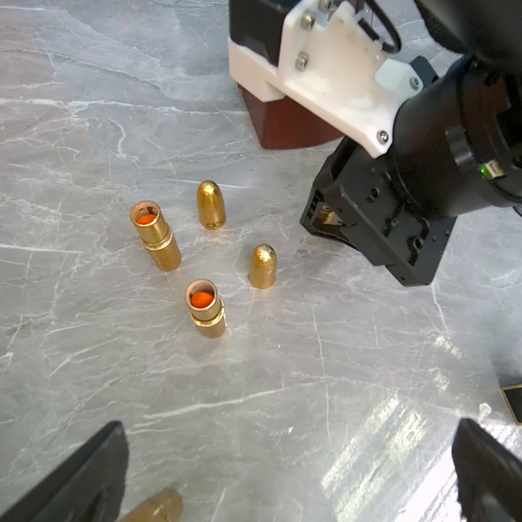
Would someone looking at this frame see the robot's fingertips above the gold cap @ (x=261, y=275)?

no

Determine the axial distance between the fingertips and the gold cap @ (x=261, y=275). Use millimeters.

127

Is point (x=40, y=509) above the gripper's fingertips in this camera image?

no

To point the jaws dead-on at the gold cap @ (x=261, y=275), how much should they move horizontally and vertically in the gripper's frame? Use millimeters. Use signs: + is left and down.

[21, 28]

